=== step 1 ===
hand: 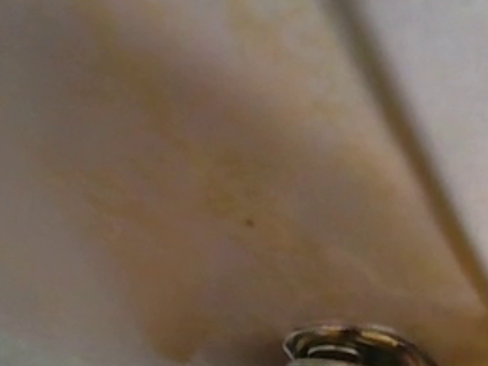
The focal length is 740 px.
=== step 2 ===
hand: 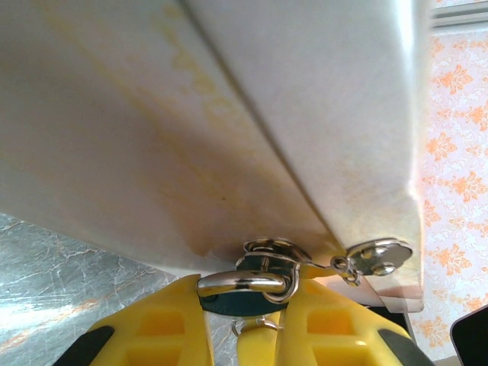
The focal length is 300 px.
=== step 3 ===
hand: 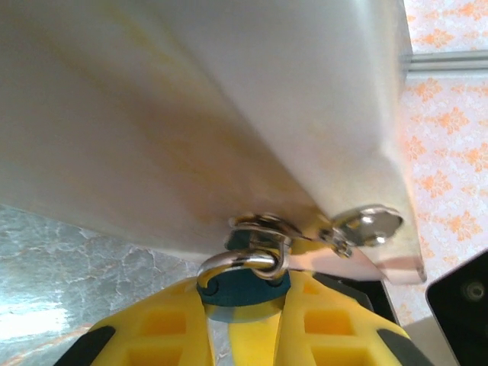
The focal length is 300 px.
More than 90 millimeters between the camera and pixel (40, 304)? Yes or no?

yes

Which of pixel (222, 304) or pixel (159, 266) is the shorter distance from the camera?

pixel (222, 304)

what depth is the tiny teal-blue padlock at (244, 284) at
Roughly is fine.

78 millimeters

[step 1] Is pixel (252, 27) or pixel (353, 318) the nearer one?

pixel (252, 27)

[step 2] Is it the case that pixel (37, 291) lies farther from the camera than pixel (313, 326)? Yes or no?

yes

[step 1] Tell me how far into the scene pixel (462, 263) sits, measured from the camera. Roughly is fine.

63 millimeters

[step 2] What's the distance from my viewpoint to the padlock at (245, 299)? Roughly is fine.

76 millimeters

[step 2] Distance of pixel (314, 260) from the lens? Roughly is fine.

84 millimeters

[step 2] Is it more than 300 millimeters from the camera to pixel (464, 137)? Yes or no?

yes

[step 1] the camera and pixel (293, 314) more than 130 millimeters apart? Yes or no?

no

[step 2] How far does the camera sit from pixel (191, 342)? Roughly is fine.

59 millimeters

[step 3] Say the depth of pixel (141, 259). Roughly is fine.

193 millimeters

